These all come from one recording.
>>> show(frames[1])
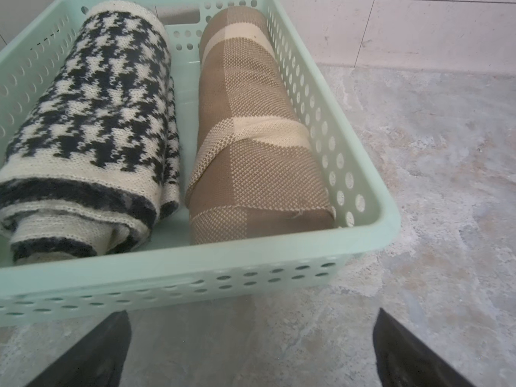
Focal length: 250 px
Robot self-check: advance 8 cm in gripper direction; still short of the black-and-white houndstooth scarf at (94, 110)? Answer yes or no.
yes
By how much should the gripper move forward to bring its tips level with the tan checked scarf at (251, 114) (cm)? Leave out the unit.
11.5
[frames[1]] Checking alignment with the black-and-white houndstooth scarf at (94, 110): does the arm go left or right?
left
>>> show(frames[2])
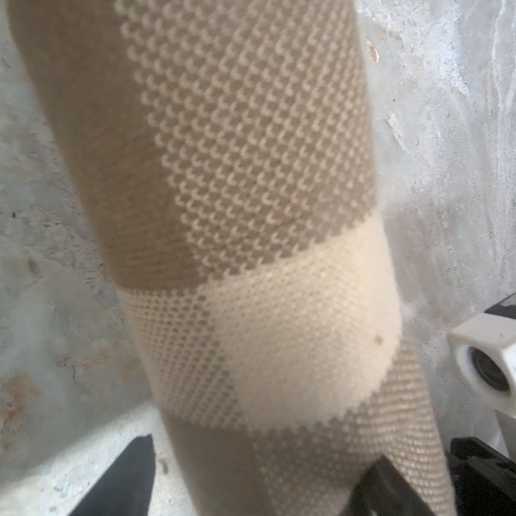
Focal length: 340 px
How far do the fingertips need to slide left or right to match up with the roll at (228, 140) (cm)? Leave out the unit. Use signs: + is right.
-0.5
